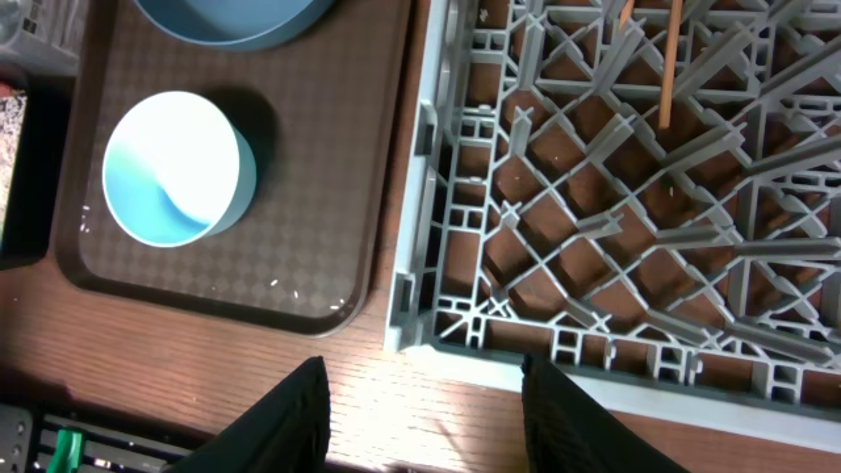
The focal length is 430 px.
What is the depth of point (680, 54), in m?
0.294
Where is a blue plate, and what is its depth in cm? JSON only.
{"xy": [238, 25], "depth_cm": 36.7}
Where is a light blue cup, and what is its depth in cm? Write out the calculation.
Location: (179, 171)
Endpoints: (150, 98), (200, 236)
Apparent size = √((200 - 150)² + (236 - 98)²) = 147 px
Real size ≈ 11.3 cm
Distance = focal length × real size / apparent size = 430 × 11.3 / 147 = 33.1 cm
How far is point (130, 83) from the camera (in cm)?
38.7
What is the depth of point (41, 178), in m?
0.384
